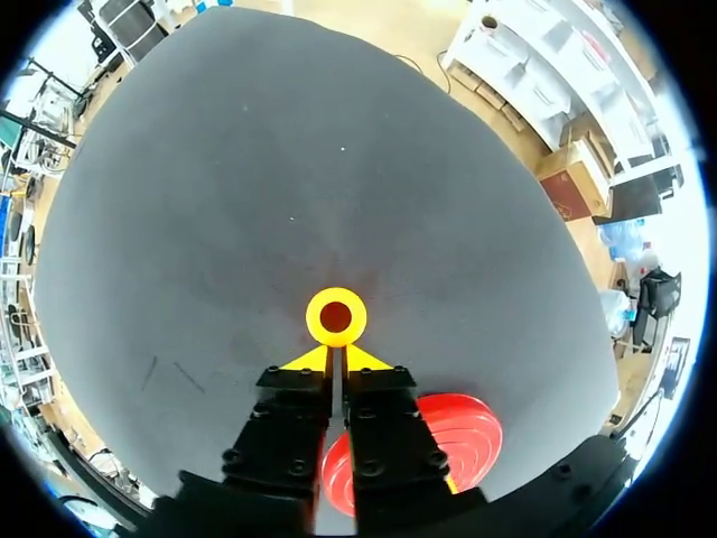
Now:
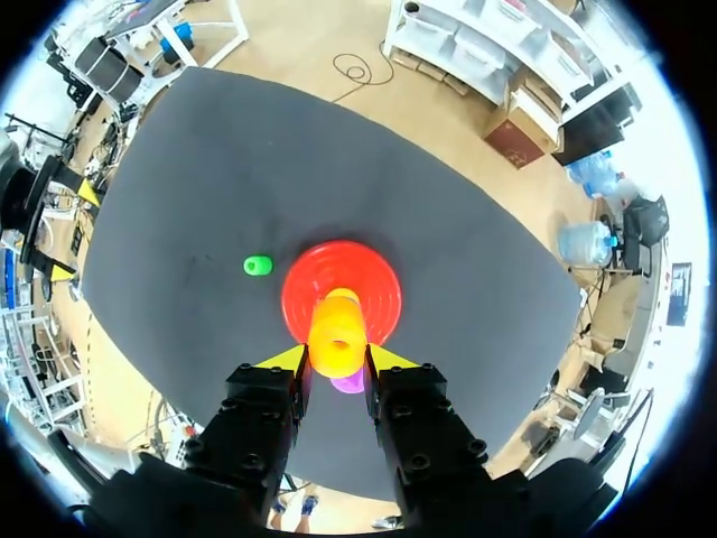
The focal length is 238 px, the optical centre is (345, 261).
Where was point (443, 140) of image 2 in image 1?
hidden
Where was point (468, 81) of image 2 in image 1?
[527, 117]
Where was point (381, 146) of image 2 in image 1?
[534, 215]
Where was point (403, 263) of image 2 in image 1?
[511, 414]
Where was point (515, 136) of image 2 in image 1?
[568, 190]
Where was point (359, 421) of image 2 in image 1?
out of view
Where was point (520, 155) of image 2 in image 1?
[565, 210]
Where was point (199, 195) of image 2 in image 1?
[162, 230]
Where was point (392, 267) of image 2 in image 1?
[498, 421]
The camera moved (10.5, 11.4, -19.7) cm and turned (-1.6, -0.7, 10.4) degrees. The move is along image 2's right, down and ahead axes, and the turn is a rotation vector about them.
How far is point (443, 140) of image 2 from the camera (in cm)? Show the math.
Match in image 1: hidden, so can't triangulate
Depth ≈ 112.3 cm
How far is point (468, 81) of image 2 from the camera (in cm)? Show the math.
Match in image 1: (527, 117)
Lens distortion: too large to triangulate
Depth ≈ 99.5 cm
